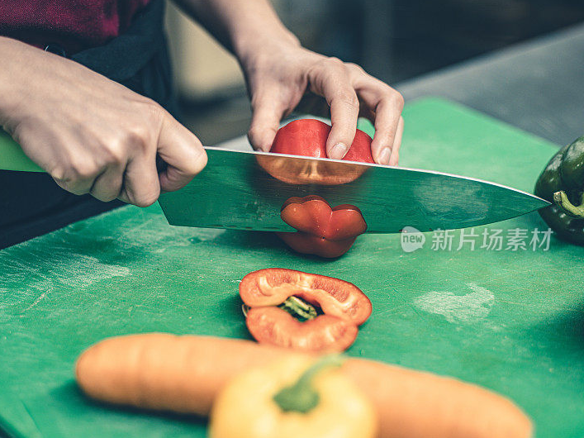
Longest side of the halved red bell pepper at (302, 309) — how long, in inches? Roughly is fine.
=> 3 inches.
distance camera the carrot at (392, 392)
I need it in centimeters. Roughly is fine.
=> 47 centimeters.
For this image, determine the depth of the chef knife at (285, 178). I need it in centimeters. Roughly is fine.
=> 61 centimeters.
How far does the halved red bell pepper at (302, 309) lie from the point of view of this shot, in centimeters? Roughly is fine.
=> 57 centimeters.
